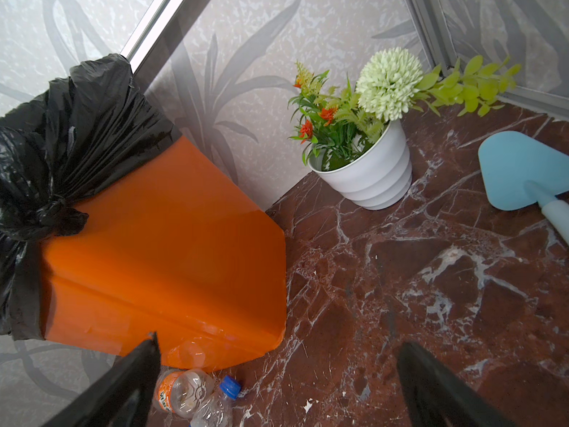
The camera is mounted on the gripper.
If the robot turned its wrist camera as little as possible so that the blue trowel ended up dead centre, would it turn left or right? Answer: right
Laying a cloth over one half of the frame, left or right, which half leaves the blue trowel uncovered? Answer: left
